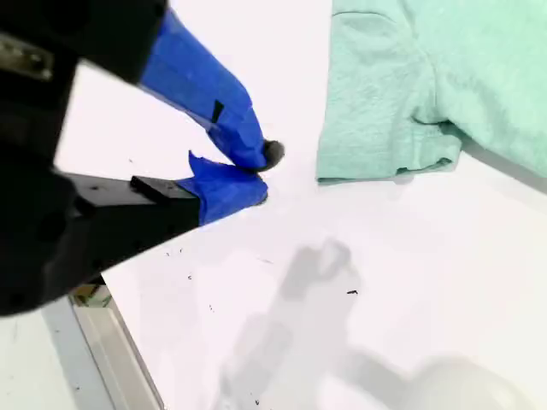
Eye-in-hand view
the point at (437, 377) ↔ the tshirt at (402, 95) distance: 0.122 m.
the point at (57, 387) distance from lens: 0.262 m.
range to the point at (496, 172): 0.133 m.
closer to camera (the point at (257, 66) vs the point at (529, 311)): The point at (529, 311).
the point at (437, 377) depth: 0.137 m.
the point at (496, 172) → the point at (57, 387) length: 0.328 m.
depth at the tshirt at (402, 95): 0.152 m.
